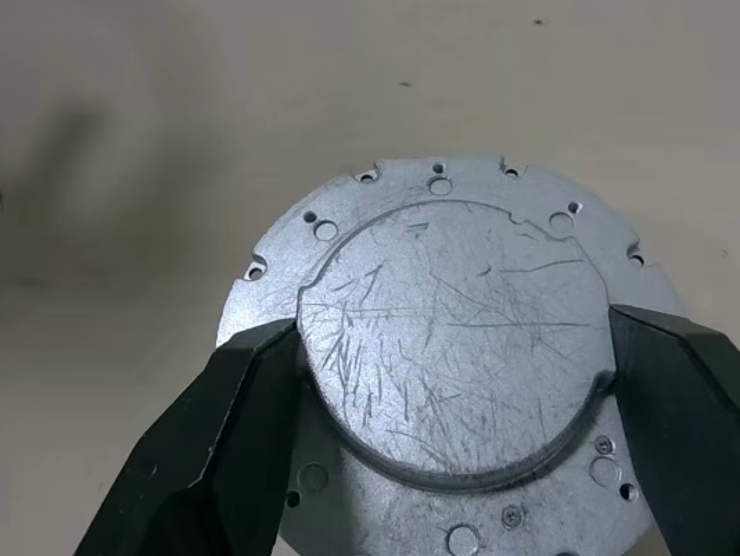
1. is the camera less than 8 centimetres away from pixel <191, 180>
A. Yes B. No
B.
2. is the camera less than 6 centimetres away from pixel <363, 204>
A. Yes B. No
B.
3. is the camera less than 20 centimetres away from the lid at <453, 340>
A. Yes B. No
A.
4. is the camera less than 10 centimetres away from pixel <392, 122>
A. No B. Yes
A.
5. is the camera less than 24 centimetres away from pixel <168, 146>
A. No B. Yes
B.
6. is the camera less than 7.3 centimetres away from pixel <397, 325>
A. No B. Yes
A.
